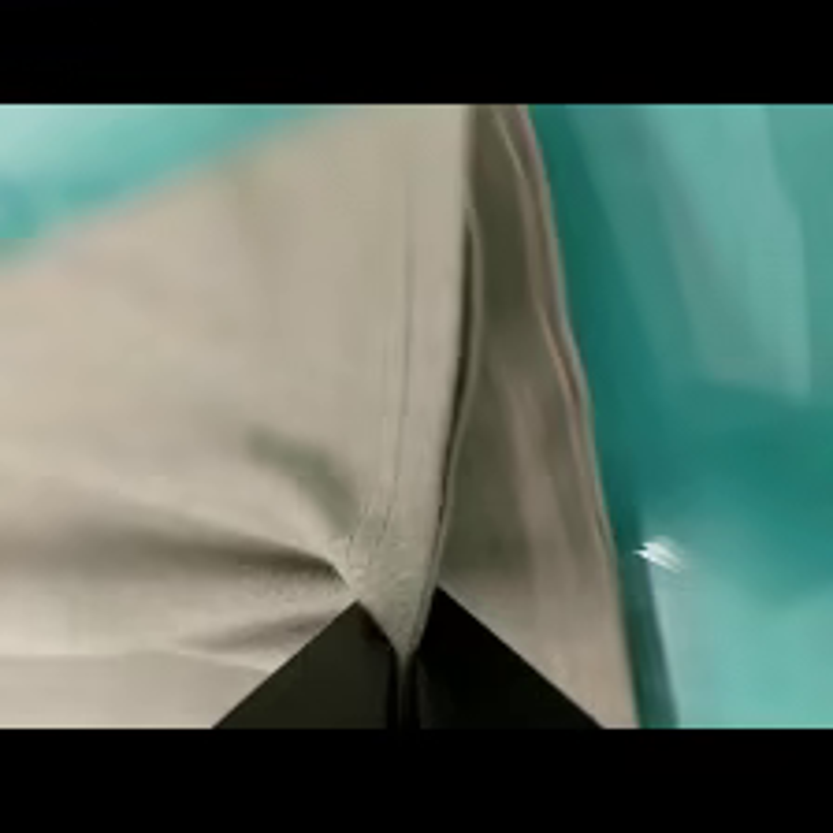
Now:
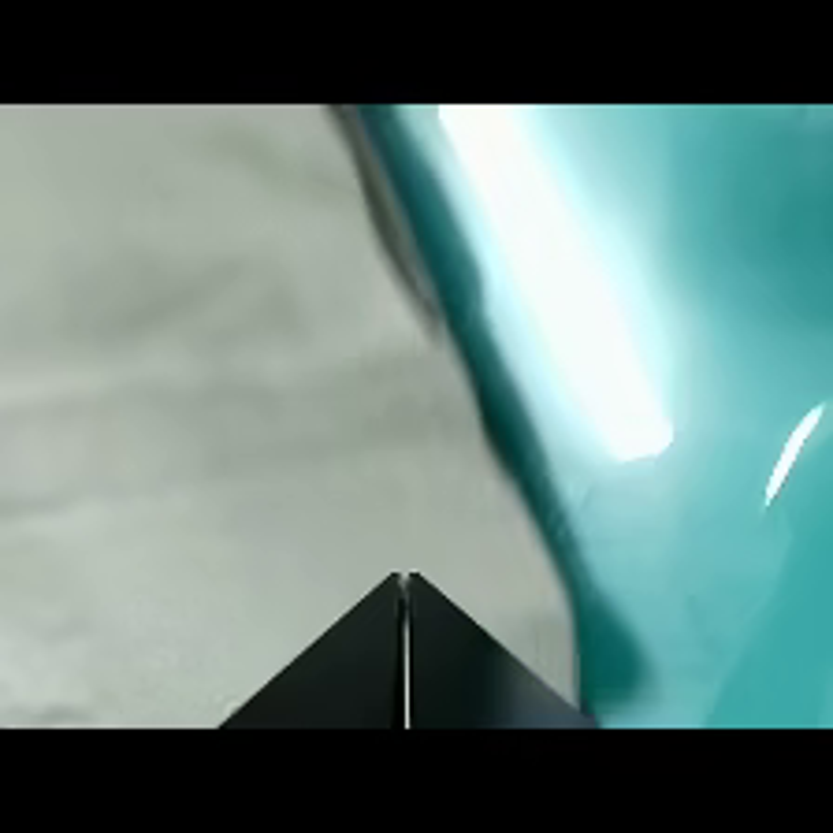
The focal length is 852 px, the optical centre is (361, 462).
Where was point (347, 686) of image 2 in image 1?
on the gripper
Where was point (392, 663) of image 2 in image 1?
on the gripper
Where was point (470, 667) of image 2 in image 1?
on the gripper
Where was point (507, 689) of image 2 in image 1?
on the gripper
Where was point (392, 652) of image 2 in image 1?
on the gripper
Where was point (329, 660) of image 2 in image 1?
on the gripper
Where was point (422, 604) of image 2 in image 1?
on the gripper
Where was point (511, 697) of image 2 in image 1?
on the gripper
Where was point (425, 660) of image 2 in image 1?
on the gripper
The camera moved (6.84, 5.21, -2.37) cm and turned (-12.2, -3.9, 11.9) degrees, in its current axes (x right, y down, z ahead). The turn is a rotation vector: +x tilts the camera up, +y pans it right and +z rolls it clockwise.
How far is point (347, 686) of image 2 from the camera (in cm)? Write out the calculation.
Match in image 1: it moves with the camera, so can't triangulate
Estimated depth ≈ 11.6 cm
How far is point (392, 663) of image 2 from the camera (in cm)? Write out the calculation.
Match in image 1: it moves with the camera, so can't triangulate
Estimated depth ≈ 13.1 cm
